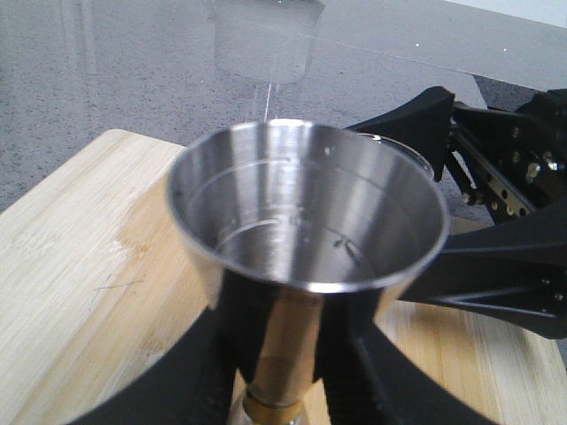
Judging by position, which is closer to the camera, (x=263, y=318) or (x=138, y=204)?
(x=263, y=318)

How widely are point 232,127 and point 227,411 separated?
57 mm

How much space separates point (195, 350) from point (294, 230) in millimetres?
34

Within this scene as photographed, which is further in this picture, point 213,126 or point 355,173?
point 213,126

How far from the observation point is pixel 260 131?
0.089 meters

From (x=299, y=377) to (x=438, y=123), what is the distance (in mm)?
194

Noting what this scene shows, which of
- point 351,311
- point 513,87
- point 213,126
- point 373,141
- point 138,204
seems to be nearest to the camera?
point 351,311

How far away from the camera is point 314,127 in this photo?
0.091 m

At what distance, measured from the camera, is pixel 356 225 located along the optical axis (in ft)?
0.314

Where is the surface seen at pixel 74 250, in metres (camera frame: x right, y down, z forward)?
(-0.098, 0.026, 0.205)

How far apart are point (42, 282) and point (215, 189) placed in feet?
0.456

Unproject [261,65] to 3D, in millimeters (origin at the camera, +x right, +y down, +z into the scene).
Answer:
(-26, -150, 508)

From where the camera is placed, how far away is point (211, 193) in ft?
0.284

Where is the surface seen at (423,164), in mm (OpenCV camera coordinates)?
(79, -17, 250)

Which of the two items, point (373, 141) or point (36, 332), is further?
point (36, 332)

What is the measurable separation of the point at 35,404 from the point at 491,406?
0.170 metres

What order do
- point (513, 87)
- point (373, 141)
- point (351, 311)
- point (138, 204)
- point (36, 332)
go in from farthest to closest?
1. point (513, 87)
2. point (138, 204)
3. point (36, 332)
4. point (373, 141)
5. point (351, 311)

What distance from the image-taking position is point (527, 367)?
19.8 cm

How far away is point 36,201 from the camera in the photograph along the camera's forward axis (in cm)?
22.6

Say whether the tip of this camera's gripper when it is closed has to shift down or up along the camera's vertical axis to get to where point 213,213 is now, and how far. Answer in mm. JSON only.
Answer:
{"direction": "up", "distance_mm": 29}

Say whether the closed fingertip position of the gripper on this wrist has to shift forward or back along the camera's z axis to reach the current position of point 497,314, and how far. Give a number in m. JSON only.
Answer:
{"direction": "forward", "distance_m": 0.054}

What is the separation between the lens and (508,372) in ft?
0.635

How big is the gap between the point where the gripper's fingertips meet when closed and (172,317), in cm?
8.5

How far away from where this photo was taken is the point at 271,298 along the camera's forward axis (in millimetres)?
61

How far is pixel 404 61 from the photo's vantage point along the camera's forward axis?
0.626 meters

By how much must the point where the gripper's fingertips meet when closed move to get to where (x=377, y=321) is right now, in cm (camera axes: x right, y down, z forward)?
(4.4, 2.6, 8.6)

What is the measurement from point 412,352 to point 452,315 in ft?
0.118
